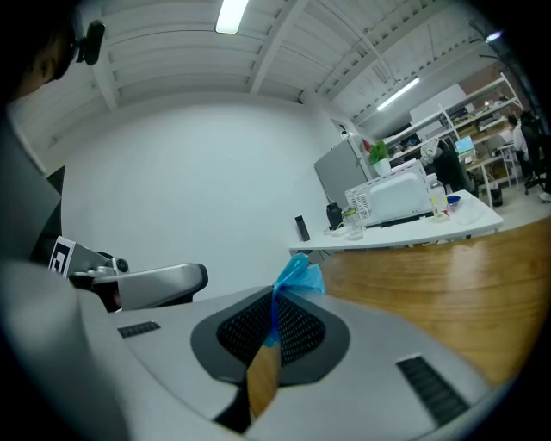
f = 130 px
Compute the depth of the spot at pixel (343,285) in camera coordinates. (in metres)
0.342 metres
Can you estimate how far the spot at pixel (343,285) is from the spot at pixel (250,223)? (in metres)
0.776 metres
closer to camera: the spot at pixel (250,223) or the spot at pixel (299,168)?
the spot at pixel (250,223)
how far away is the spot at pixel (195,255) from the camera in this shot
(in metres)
0.780 metres
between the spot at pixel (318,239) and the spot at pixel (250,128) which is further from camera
the spot at pixel (250,128)
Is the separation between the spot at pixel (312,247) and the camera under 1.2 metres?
yep
